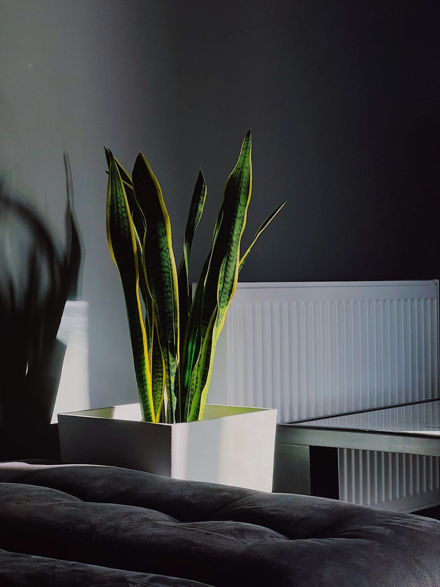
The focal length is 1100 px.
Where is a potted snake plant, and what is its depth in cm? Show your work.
Position in the image: (176, 339)
Edge pixels: (141, 154), (179, 477)
Size in pixels = √((179 − 141)² + (477 − 154)²) = 325 px
True size ≈ 57.2 cm
Distance = focal length × true size / size in pixels = 1100 × 57.2 / 325 = 193.6 cm
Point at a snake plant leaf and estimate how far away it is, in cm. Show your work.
Position in the image: (221, 264)
Edge pixels: (192, 412), (249, 131)
Size in pixels = √((249 − 192)² + (412 − 131)²) = 287 px
True size ≈ 50.8 cm
Distance = focal length × true size / size in pixels = 1100 × 50.8 / 287 = 194.7 cm
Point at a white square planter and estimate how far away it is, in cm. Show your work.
Position in the image: (176, 444)
Edge pixels: (60, 435), (273, 451)
Size in pixels = √((273 − 60)² + (451 − 435)²) = 214 px
True size ≈ 37.2 cm
Distance = focal length × true size / size in pixels = 1100 × 37.2 / 214 = 191.2 cm
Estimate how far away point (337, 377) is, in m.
2.546
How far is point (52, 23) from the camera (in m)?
2.115
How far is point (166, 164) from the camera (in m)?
2.368
